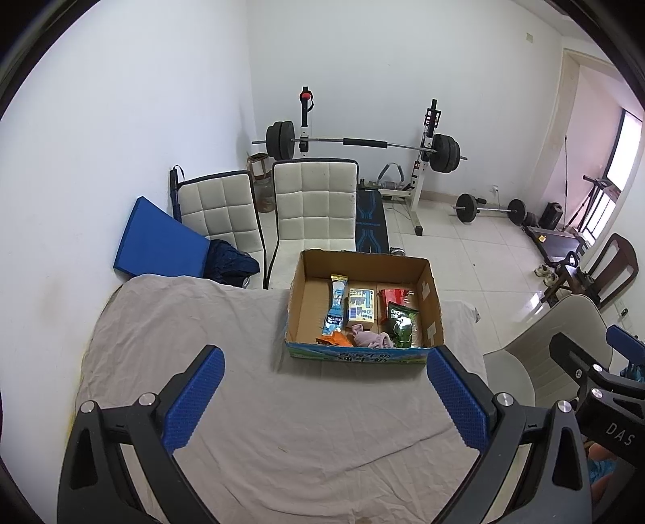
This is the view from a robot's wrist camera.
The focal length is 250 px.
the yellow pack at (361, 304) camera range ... 23.7 inches.
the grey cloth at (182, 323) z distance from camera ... 23.7 inches.
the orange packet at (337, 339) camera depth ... 19.8 inches.
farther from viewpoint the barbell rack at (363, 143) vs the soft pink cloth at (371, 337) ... The barbell rack.
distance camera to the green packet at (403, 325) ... 21.7 inches.
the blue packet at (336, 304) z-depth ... 24.5 inches.
